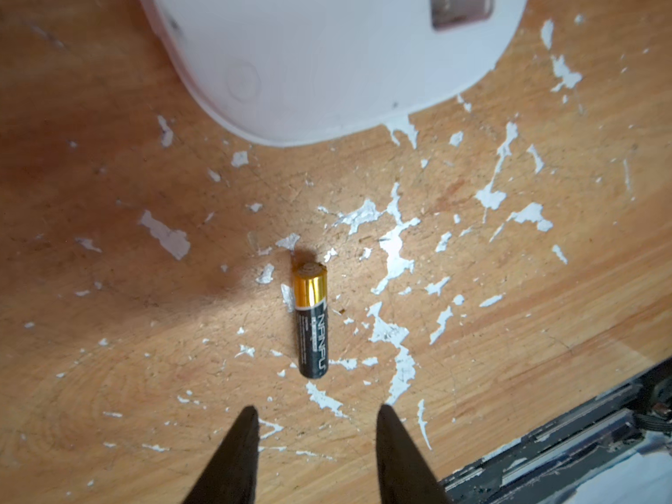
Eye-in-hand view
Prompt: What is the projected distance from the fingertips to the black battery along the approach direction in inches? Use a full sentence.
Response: Moving straight along its axis, the tool tip reaches the level of the black battery after 1.3 inches.

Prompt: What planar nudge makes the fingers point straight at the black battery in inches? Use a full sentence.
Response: The sideways and vertical offset from the gripper's axis to the black battery is 0.1 inches left and 0.3 inches up.

